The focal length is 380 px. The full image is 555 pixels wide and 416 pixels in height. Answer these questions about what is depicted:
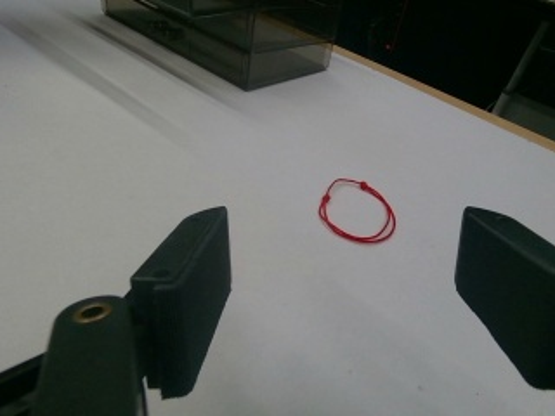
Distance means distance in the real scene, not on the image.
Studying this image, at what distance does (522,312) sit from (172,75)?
13.66 inches

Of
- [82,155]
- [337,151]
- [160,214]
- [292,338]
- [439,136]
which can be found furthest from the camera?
[439,136]

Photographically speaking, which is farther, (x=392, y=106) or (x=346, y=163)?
(x=392, y=106)

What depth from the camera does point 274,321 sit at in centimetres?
16.7

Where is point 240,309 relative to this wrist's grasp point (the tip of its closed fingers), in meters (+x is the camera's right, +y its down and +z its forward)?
(-0.035, 0.039, 0.058)

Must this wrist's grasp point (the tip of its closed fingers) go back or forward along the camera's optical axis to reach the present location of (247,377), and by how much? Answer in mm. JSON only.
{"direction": "forward", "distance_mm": 35}

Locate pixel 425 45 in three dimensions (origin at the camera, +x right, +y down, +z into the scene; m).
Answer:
(0.737, -0.806, 1.806)

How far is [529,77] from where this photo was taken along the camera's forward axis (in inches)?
55.80

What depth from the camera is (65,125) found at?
0.261 m

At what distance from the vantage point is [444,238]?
0.758 feet

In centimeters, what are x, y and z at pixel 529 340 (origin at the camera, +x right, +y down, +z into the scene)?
(5.1, 2.7, 7.2)

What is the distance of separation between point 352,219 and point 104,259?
0.137 metres

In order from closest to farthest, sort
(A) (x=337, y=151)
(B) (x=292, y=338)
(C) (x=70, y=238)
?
(B) (x=292, y=338)
(C) (x=70, y=238)
(A) (x=337, y=151)

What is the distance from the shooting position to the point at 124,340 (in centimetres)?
5.8

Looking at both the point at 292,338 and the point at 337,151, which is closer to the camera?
the point at 292,338

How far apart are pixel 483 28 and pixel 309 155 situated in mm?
1730

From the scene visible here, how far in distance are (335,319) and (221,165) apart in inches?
5.14

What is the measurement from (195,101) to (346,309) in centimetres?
22.2

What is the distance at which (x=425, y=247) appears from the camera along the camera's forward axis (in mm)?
222

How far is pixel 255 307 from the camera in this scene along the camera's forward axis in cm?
17.2

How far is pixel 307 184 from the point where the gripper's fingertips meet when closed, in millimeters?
144

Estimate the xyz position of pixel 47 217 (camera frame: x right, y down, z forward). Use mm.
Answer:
(-112, 5, 195)

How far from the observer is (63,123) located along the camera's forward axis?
264 millimetres

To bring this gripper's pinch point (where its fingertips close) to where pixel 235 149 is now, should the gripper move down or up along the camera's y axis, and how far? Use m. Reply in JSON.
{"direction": "up", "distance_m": 0.048}

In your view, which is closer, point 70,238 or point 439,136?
point 70,238

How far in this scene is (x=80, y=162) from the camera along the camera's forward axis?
0.233 meters
